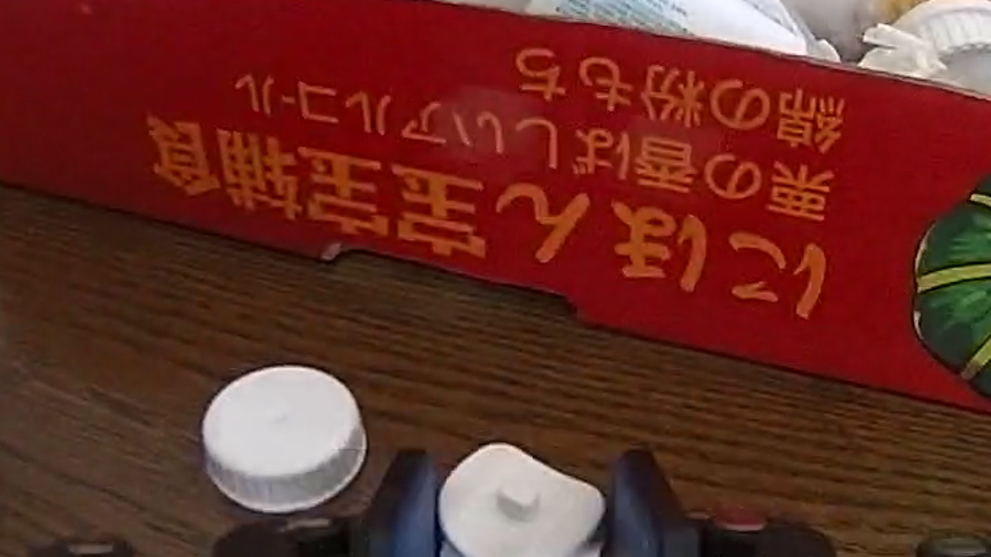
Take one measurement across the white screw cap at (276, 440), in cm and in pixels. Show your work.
Real span ≈ 3.0 cm
Edge pixels: (201, 440), (366, 440)
Span in pixels = 366 - 201 = 165 px
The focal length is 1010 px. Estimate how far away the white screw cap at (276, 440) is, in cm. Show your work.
Distance from the camera = focal length × real span / span in pixels = 1010 × 3.0 / 165 = 18.4 cm
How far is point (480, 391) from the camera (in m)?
0.20
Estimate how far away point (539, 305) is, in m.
0.22
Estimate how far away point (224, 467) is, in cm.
17.0
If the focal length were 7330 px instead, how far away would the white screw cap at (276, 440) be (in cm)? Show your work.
Distance from the camera = focal length × real span / span in pixels = 7330 × 3.0 / 165 = 133.3 cm
